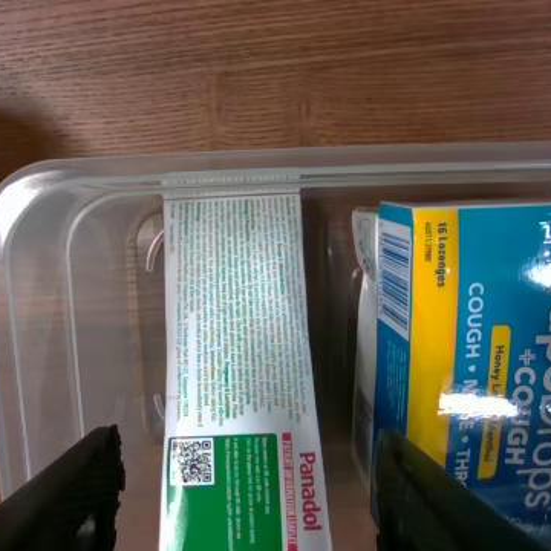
Along the line the hand is pointing, how far ahead of the fingertips does the container at pixel [51, 375] lie?
A. 7.4 cm B. 4.0 cm
B

Should the hand be moved left or right to match up with the container at pixel [51, 375]?
A. right B. left
B

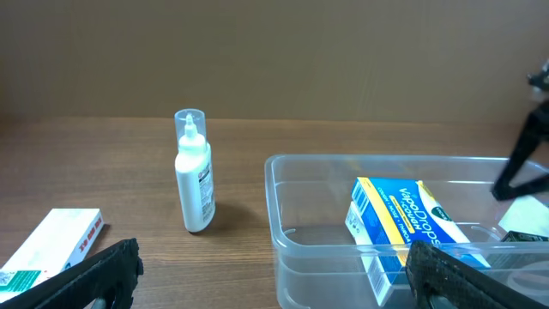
Along the line the hand is pointing, how far ahead of the fingertips does the container at pixel [321, 275] lie?
A. 8.2 cm B. 11.8 cm
A

Should the hand be moved left or right to match up with the small white bottle at pixel [193, 159]?
A. left B. right
A

